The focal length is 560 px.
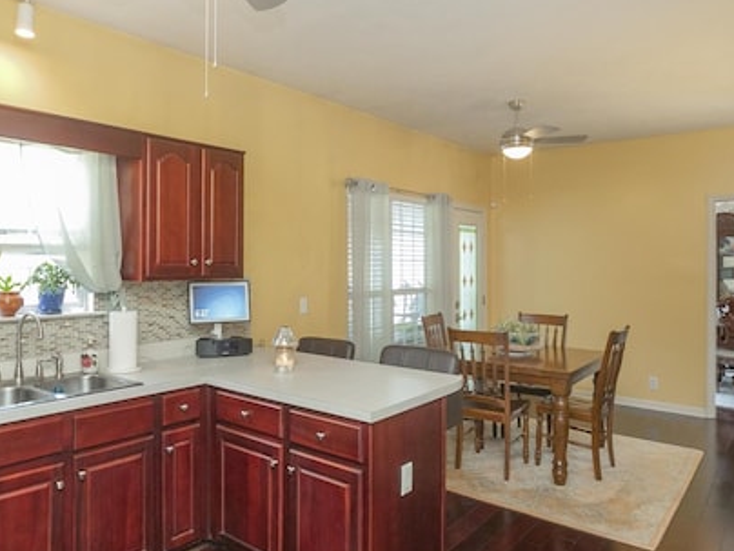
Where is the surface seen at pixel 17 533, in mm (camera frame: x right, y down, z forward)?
(-1361, 1002, 2055)

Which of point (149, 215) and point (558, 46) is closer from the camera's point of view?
point (149, 215)

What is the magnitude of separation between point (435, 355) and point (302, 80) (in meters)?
2.10

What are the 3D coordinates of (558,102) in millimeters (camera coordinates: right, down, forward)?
(1466, -1353, 4542)

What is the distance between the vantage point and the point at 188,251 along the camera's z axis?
3.02 m

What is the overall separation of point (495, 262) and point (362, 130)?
2791mm

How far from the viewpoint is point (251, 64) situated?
351 cm

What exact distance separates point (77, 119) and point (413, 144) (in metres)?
3.37

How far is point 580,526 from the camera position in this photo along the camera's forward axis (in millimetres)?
3314

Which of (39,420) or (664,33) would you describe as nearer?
(39,420)

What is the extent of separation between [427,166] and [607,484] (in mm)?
3144

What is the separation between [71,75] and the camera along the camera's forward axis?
2.74 metres

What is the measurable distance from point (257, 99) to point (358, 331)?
1.97 m

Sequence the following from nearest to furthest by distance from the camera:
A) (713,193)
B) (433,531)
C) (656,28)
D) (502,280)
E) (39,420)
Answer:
1. (39,420)
2. (433,531)
3. (656,28)
4. (713,193)
5. (502,280)

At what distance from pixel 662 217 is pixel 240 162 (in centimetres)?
443

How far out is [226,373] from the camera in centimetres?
279

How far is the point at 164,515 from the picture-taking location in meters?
2.57

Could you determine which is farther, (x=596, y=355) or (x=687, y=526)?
(x=596, y=355)

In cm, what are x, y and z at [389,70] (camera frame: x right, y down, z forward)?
(13, -136, 372)

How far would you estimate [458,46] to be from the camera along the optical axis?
335cm

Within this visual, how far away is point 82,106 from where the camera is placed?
9.15 feet

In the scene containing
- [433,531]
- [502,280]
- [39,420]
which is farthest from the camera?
[502,280]

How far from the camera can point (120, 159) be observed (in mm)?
2886
